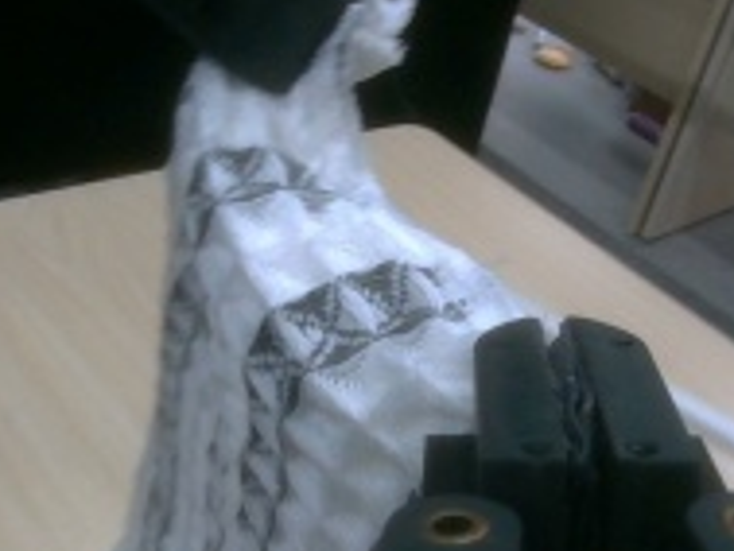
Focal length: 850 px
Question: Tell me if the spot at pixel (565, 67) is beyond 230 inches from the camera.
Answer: nope

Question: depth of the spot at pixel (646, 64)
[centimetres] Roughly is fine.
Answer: 180 centimetres

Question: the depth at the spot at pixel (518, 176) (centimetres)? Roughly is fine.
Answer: 207 centimetres

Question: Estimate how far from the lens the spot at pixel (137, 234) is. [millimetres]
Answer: 583 millimetres

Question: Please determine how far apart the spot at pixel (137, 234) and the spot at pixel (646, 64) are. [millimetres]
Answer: 1497 millimetres

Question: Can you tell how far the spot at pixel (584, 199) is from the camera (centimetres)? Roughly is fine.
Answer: 202 centimetres

